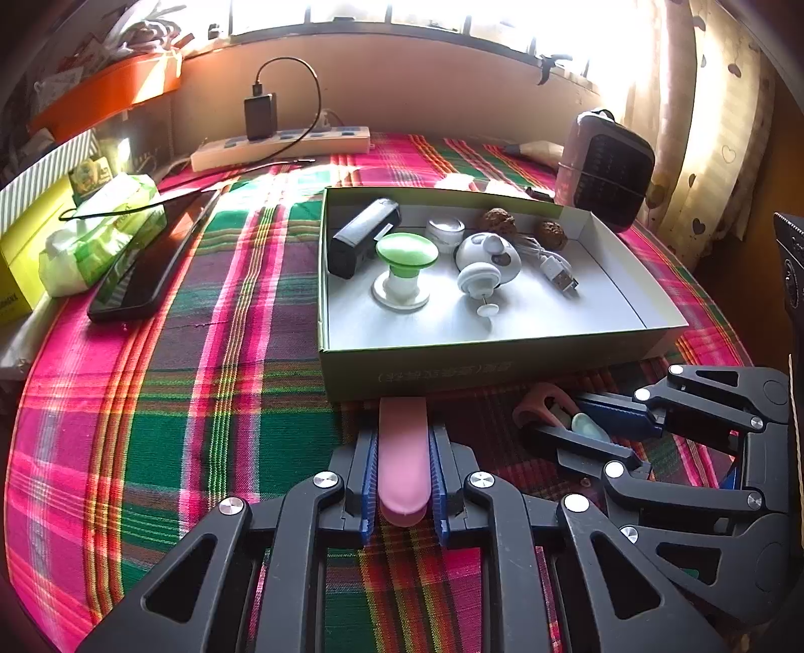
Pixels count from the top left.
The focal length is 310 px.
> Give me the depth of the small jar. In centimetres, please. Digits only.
19.7
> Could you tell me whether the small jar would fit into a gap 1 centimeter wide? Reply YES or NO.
NO
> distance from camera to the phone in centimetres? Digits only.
16.5
